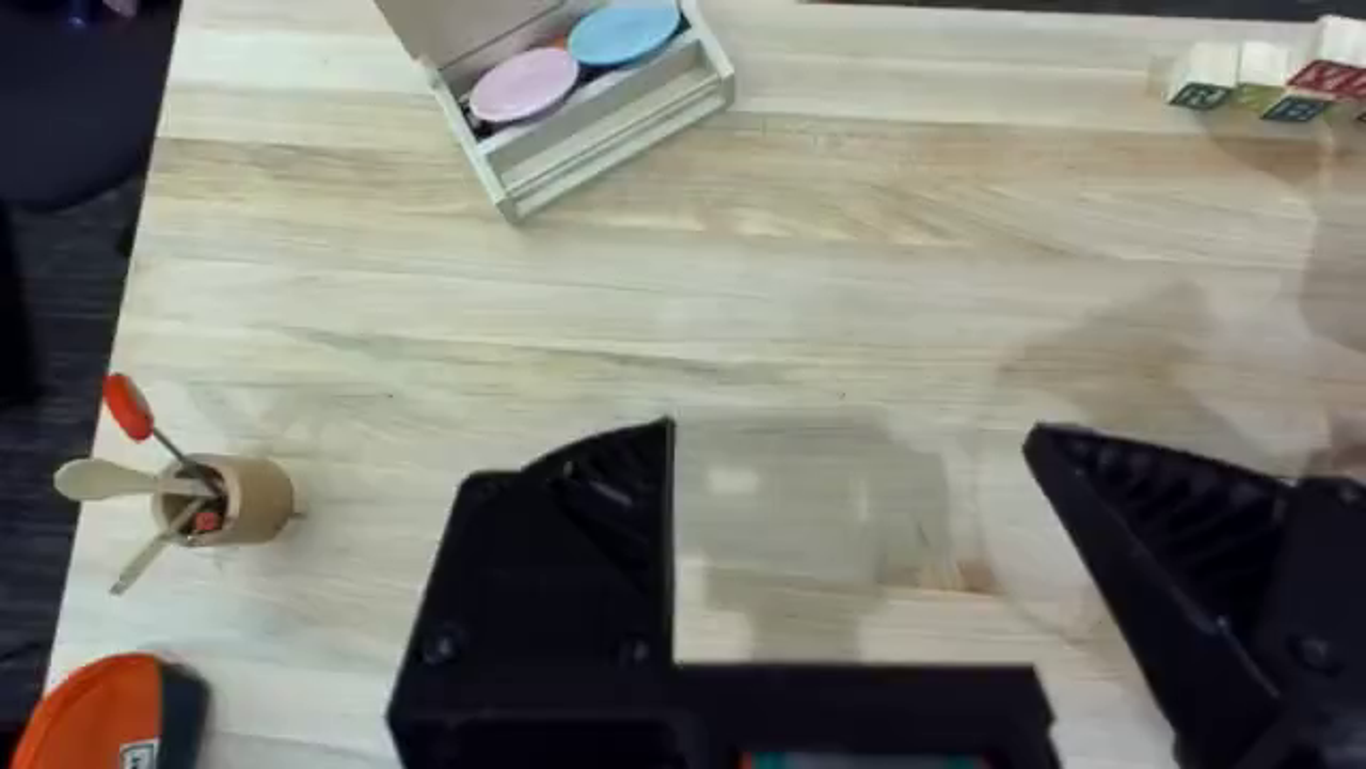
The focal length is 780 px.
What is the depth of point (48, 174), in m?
1.11
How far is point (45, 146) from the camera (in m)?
1.11
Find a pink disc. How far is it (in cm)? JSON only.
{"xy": [523, 80], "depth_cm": 53.4}
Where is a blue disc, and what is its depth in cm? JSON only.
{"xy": [626, 33], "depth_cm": 54.3}
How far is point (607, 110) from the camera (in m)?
0.54
